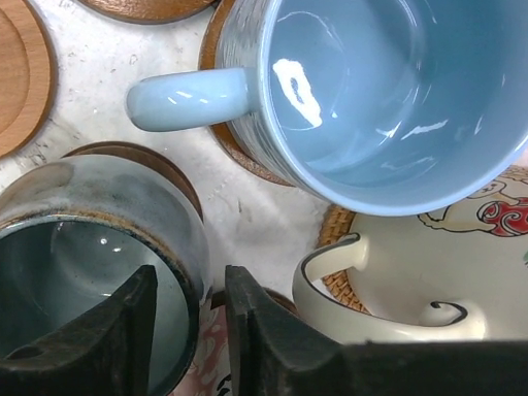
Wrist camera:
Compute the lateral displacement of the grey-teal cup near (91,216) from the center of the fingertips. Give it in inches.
left by 1.1 in
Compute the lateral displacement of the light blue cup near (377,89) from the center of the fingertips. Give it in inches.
right by 3.5 in
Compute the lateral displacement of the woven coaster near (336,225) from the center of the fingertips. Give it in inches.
right by 3.1 in
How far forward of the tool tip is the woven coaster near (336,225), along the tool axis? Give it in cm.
5.9 cm
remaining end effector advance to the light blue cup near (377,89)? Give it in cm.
8.9 cm
